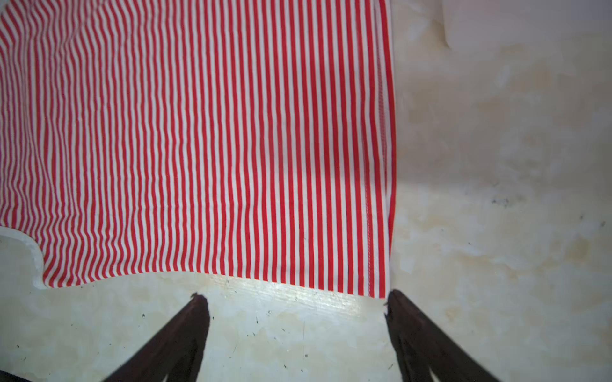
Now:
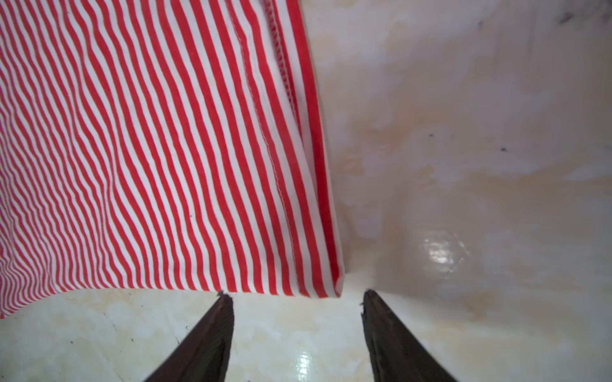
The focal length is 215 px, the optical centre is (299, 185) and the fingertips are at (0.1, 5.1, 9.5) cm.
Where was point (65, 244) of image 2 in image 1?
[185, 236]
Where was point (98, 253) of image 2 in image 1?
[218, 248]
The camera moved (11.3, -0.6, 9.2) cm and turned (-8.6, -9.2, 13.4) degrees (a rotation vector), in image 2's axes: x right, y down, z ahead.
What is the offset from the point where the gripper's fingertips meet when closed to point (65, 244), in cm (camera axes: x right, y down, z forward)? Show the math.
In image 1: (185, 236)
Lens distortion: small
With the camera's turn undone = (185, 236) rotated by (8.6, 9.2, -13.4) degrees = (238, 220)
Disparity in x = 238 - 65 = 173 px
Pixels from centre = 238 - 299 = -61 px
Depth = (focal length * move right - pixels from centre * move ahead) / disparity = (215 * 11.3 - (-61) * 9.2) / 173 = (2429.5 - (-561.2)) / 173 = 2990.7 / 173 = 17.3 cm
Right of the camera: about -18.9 cm
Down from the camera: about 4.5 cm
Offset = (right, down, depth) - fingertips = (-18.9, 4.5, 17.3) - (0.1, 5.1, 9.5) = (-19.0, -0.6, 7.8) cm
Between the fingers? no
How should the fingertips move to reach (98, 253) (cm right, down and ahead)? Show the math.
In image 1: (218, 248)
Lens distortion: small
With the camera's turn undone = (218, 248) rotated by (8.6, 9.2, -13.4) degrees = (269, 224)
Disparity in x = 269 - 98 = 171 px
Pixels from centre = 269 - 299 = -30 px
Depth = (focal length * move right - pixels from centre * move ahead) / disparity = (215 * 11.3 - (-30) * 9.2) / 171 = (2429.5 - (-276)) / 171 = 2705.5 / 171 = 15.8 cm
Right of the camera: about -14.8 cm
Down from the camera: about 4.7 cm
Offset = (right, down, depth) - fingertips = (-14.8, 4.7, 15.8) - (0.1, 5.1, 9.5) = (-14.9, -0.4, 6.3) cm
Between the fingers? no
